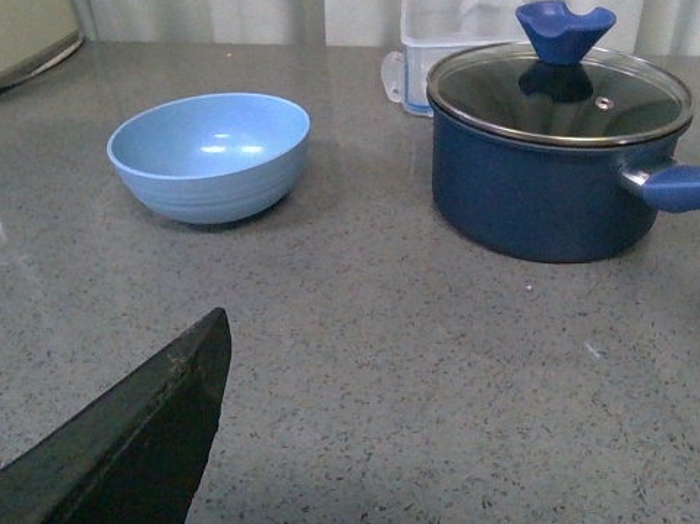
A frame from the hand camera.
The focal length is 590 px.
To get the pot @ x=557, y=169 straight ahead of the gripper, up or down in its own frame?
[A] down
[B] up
[A] down
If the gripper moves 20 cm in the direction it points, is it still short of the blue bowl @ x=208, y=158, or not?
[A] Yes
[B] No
[A] Yes
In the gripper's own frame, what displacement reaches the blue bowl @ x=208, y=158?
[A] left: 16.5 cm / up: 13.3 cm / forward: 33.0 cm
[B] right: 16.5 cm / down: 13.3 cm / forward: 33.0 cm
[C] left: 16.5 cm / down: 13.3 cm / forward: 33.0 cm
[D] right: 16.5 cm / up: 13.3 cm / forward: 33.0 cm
[C] left: 16.5 cm / down: 13.3 cm / forward: 33.0 cm
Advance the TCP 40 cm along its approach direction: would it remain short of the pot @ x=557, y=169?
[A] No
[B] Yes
[A] No
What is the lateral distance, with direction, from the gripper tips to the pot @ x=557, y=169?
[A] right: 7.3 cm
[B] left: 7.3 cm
[A] right: 7.3 cm
